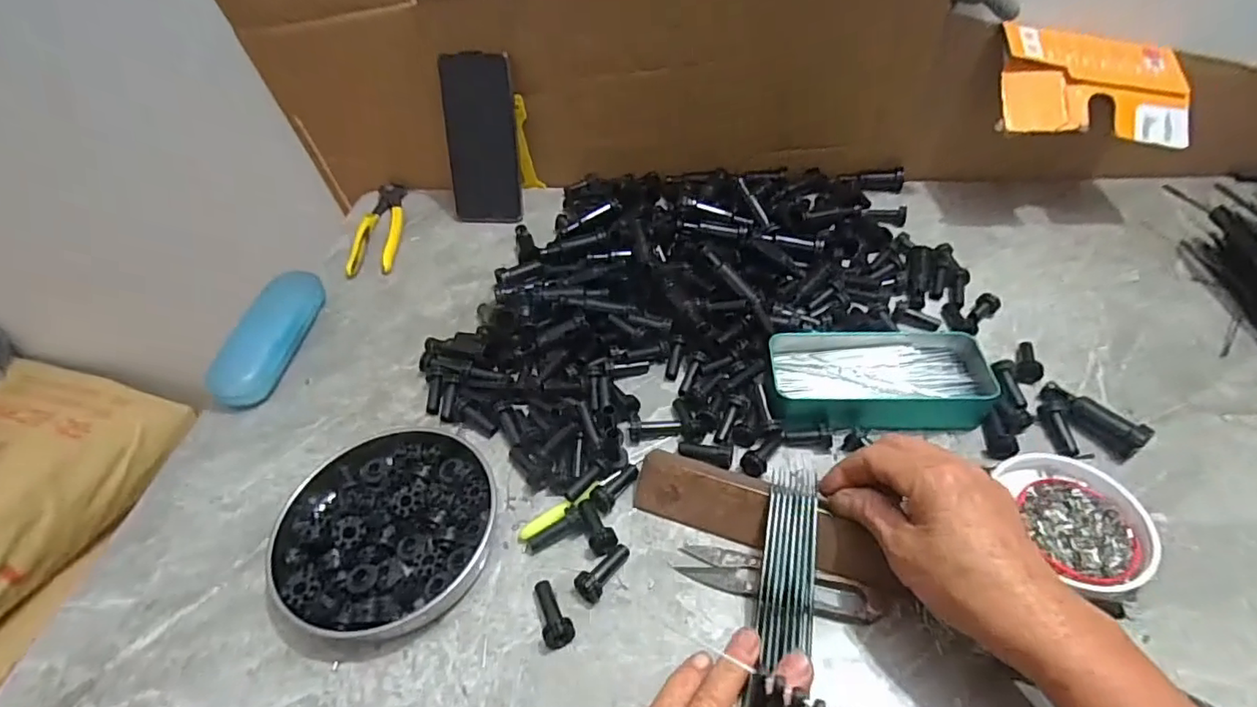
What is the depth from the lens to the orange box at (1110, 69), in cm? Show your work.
Opposite edges: (1000, 77), (1191, 95)
Real size across the line of sight ≈ 17.4 cm
Apparent size = √((1191 - 1000)² + (95 - 77)²) = 192 px
Focal length ≈ 580 px
Depth = focal length · real size / apparent size = 580 · 17.4 / 192 = 52.6 cm
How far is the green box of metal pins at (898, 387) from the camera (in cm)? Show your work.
Opposite edges: (766, 385), (999, 385)
Real size across the line of sight ≈ 17.4 cm
Apparent size = 999 - 766 = 233 px
Depth = focal length · real size / apparent size = 580 · 17.4 / 233 = 43.3 cm
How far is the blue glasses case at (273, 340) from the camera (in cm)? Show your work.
Opposite edges: (306, 271), (223, 407)
Real size across the line of sight ≈ 14.0 cm
Apparent size = √((306 - 223)² + (407 - 271)²) = 159 px
Depth = focal length · real size / apparent size = 580 · 14.0 / 159 = 51.1 cm
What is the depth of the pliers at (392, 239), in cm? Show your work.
Opposite edges: (381, 186), (353, 277)
Real size across the line of sight ≈ 10.5 cm
Apparent size = √((381 - 353)² + (277 - 186)²) = 95 px
Depth = focal length · real size / apparent size = 580 · 10.5 / 95 = 64.1 cm
